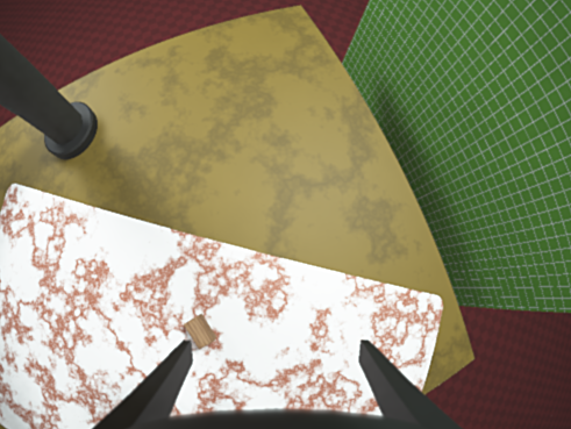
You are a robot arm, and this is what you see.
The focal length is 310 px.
Query: If you stretched a string from pixel x=448, y=188 straight to the block at x=200, y=331, how long would it be? Reply in plain English.
Result: The real-world distance between pixel x=448, y=188 and the block at x=200, y=331 is approximately 0.531 m.
Query: What is the distance between the camera and the block at x=200, y=331? Reply in plain English.
Result: The z-distance from the camera to the block at x=200, y=331 is 0.326 m.
Query: Need depth of pixel x=220, y=294 from the camera. Reply in plain English.
Result: Relative to the camera, pixel x=220, y=294 sits at a depth of 0.365 m.
Query: From this vantage point, how far off is pixel x=109, y=159? Reply in plain English.
Result: By my estimate, pixel x=109, y=159 is 0.384 m from the camera.
